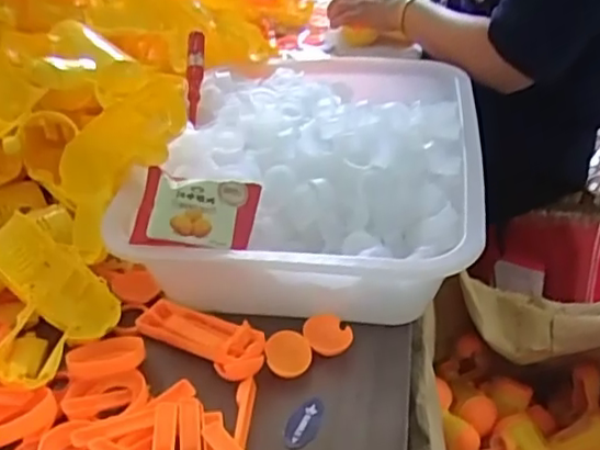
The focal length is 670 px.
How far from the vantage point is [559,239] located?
1.13m

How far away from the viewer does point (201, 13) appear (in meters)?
0.91

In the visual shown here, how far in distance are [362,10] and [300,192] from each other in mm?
624

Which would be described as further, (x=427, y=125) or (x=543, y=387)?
(x=543, y=387)

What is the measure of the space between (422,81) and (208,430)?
1.538ft

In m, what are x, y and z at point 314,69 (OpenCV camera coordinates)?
(0.017, -0.183, 0.815)

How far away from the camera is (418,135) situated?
62.4 centimetres

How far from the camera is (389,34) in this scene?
1.08 m

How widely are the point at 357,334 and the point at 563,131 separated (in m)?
0.64

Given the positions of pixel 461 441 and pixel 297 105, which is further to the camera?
pixel 461 441

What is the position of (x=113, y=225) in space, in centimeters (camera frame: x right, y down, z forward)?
(-14.3, 0.1, 51.9)

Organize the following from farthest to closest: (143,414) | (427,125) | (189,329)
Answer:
(427,125), (189,329), (143,414)

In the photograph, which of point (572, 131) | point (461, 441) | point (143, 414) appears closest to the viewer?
point (143, 414)

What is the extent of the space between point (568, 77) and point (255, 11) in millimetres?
525

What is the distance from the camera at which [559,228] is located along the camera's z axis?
1116 mm

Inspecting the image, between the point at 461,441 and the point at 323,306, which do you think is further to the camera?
the point at 461,441

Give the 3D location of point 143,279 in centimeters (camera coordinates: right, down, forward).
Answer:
(-13.9, 4.8, 59.3)

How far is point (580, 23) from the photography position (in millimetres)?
903

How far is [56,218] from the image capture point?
1.902 feet

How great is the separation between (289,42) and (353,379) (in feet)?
2.52

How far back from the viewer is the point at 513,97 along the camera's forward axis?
3.057ft

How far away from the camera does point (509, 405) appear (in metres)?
0.93

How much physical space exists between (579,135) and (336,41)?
1.350 ft
